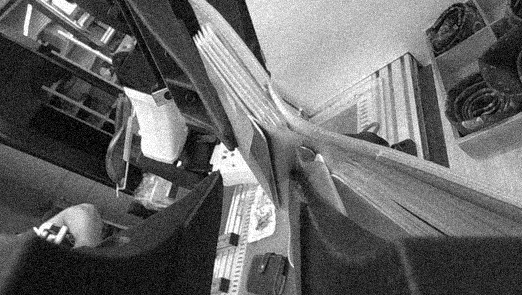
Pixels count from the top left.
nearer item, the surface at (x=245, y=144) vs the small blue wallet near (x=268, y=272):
the surface at (x=245, y=144)
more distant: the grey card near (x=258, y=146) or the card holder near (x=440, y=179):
the grey card
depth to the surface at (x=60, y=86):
4.19 metres
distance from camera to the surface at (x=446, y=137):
0.50 metres
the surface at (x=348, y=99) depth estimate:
0.74 metres
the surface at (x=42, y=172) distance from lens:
3.85 metres
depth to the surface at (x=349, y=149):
0.10 metres
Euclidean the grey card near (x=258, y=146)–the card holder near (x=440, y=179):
0.06 metres
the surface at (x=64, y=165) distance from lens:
3.82 metres
